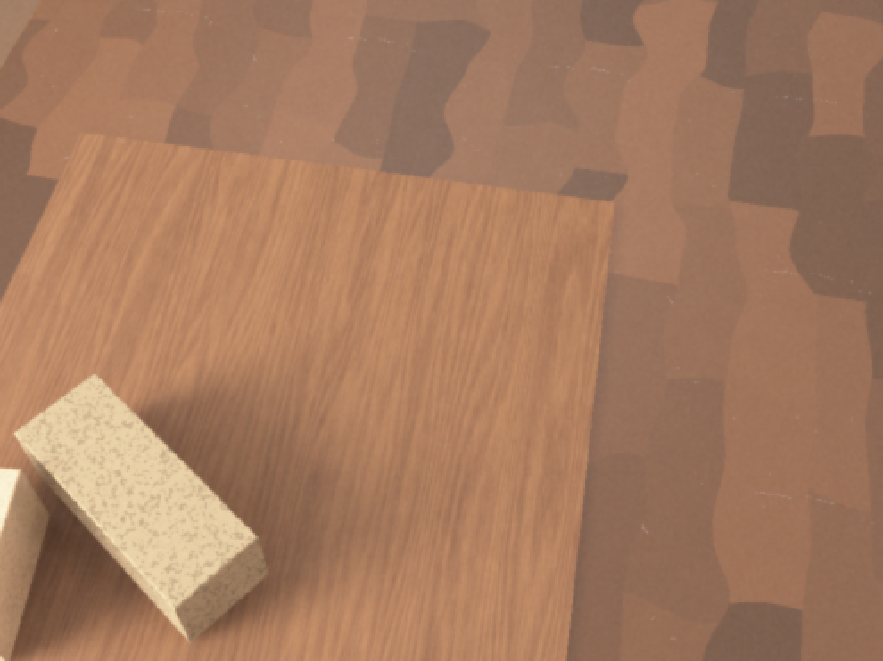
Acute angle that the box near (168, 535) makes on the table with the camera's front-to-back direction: 48 degrees
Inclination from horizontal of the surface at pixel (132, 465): 0 degrees
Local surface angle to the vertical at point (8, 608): 0 degrees
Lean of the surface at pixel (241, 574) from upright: 0 degrees
